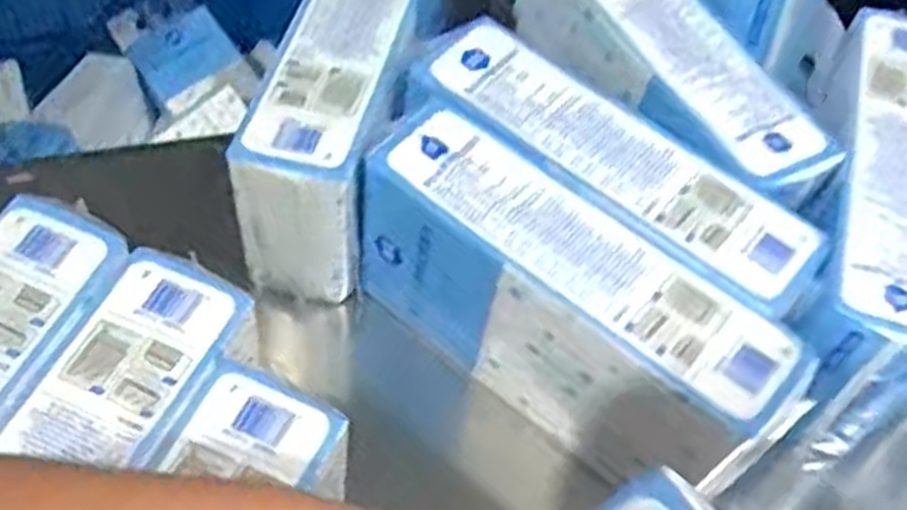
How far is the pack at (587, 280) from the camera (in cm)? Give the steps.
Endpoints: (368, 157), (777, 427)
Physical size ≈ 35.3 cm
Size in the image = √((777 - 368)² + (427 - 157)²) = 490 px
Focal length ≈ 990 px
Depth = focal length · physical size / size in the image = 990 · 35.3 / 490 = 71.3 cm
